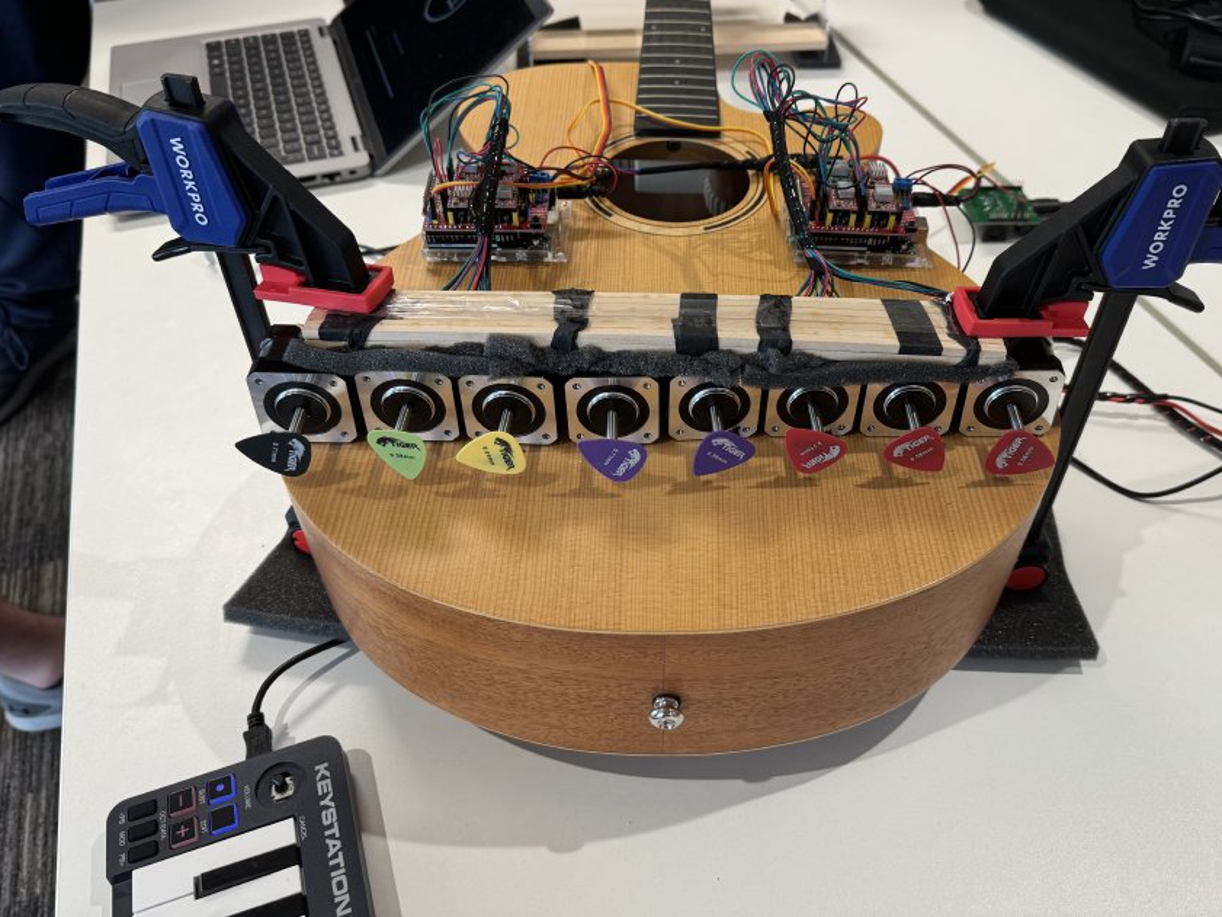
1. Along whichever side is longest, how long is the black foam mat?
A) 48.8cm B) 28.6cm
A
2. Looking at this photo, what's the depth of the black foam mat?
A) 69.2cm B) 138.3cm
A
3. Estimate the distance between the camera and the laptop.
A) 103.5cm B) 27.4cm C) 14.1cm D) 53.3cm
A
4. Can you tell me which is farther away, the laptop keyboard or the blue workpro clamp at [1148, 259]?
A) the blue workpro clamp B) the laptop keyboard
B
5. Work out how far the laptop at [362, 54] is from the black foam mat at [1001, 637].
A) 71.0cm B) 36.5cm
A
